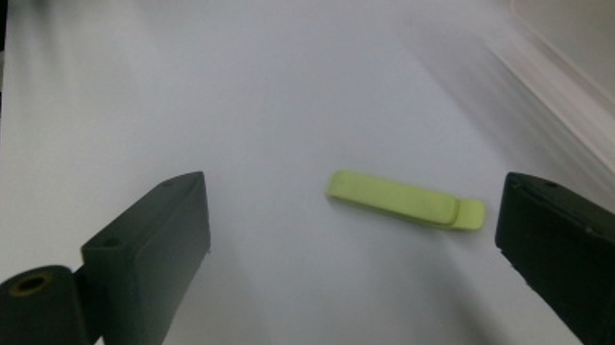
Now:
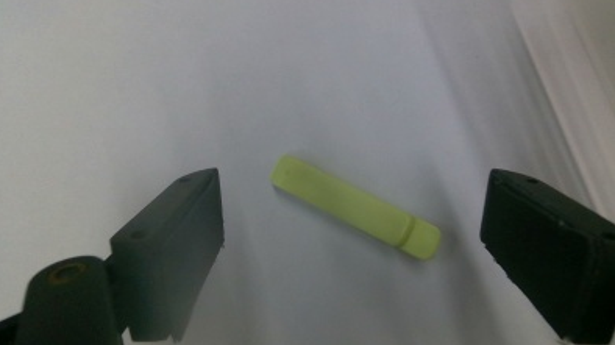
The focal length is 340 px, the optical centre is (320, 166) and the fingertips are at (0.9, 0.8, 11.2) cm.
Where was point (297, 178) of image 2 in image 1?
[350, 185]
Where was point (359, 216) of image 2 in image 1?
[410, 204]
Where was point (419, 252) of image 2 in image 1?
[469, 224]
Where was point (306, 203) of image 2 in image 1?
[358, 207]
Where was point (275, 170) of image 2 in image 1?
[328, 182]
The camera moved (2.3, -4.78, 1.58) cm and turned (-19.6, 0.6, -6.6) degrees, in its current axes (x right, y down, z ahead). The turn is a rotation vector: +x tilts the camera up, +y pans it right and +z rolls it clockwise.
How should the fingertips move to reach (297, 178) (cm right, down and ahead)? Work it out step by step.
Same point in image 1: (350, 185)
Lens distortion: small
With the camera's turn undone = (350, 185) rotated by (19.6, -0.6, 6.6) degrees = (352, 70)
Disparity in y = 70 - 178 = -108 px
Pixels from centre = 70 - 166 = -96 px
Depth = (focal length * move down - pixels from centre * move ahead) / disparity = (340 * (-4.78) - (-96) * 1.58) / (-108) = (-1625.2 - (-151.68)) / (-108) = -1473.52 / (-108) = 13.6 cm
Right of the camera = (x - centre x) * depth / focal length = (297 - 320) * 13.6 / 340 = -0.9 cm
Down from the camera = (y - centre y) * depth / focal length = (178 - 166) * 13.6 / 340 = 0.5 cm
From the fingertips = (right, down, depth) - fingertips = (-0.9, 0.5, 13.6) - (0.9, 0.8, 11.2) = (-1.8, -0.3, 2.4) cm
Would closing now pinch that exact spot? no
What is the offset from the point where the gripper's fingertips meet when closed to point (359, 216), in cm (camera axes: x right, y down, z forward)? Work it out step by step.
Same point in image 1: (410, 204)
Lens distortion: small
With the camera's turn undone = (410, 204) rotated by (19.6, -0.6, 6.6) degrees = (409, 97)
Disparity in y = 97 - 216 = -119 px
Pixels from centre = 97 - 166 = -69 px
Depth = (focal length * move down - pixels from centre * move ahead) / disparity = (340 * (-4.78) - (-69) * 1.58) / (-119) = (-1625.2 - (-109.02)) / (-119) = -1516.18 / (-119) = 12.7 cm
Right of the camera = (x - centre x) * depth / focal length = (359 - 320) * 12.7 / 340 = 1.5 cm
Down from the camera = (y - centre y) * depth / focal length = (216 - 166) * 12.7 / 340 = 1.9 cm
From the fingertips = (right, down, depth) - fingertips = (1.5, 1.9, 12.7) - (0.9, 0.8, 11.2) = (0.6, 1.1, 1.5) cm
Would closing now pinch that exact spot? maybe
